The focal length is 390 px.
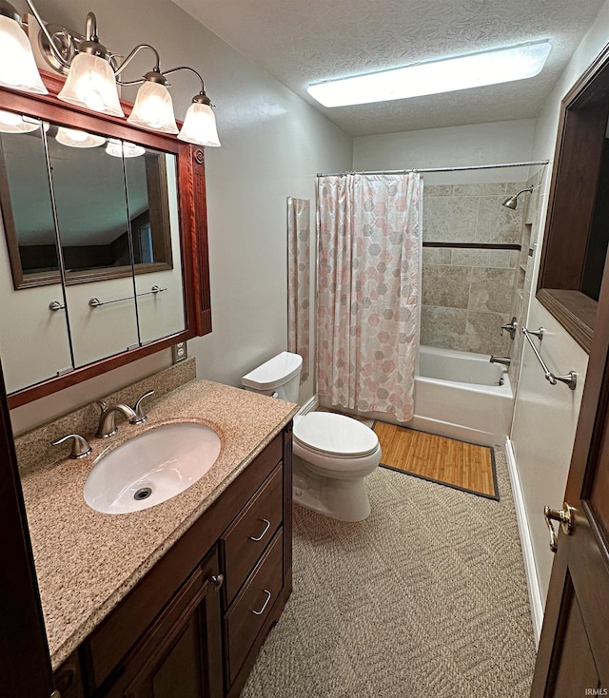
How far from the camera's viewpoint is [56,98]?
1075 mm

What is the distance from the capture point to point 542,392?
1.87 metres

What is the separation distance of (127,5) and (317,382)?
2.51 metres

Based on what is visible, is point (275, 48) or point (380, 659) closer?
point (380, 659)

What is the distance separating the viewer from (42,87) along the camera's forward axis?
3.20 ft

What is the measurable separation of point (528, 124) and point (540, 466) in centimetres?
253

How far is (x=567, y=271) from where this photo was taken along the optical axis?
77.0 inches

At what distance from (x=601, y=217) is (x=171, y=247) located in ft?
6.35

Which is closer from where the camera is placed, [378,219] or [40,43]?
[40,43]

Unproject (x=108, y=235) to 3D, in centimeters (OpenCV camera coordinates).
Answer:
(-65, -38, 130)

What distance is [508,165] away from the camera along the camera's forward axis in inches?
94.7

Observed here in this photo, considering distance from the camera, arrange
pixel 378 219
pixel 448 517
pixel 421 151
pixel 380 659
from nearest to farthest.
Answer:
pixel 380 659, pixel 448 517, pixel 378 219, pixel 421 151

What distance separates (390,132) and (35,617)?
3.68m

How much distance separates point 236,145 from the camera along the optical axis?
192 cm

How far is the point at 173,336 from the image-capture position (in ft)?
5.28

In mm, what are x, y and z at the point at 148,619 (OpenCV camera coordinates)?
(-340, 591, 861)

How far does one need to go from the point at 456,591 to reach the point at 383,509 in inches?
22.6

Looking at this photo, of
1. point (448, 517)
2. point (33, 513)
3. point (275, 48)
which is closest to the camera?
point (33, 513)

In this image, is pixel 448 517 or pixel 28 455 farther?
pixel 448 517

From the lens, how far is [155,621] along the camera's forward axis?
0.88 metres

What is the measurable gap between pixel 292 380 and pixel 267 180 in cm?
115

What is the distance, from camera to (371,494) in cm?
237

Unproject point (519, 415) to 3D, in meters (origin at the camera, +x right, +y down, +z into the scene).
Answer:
(1.35, 0.41, 2.47)
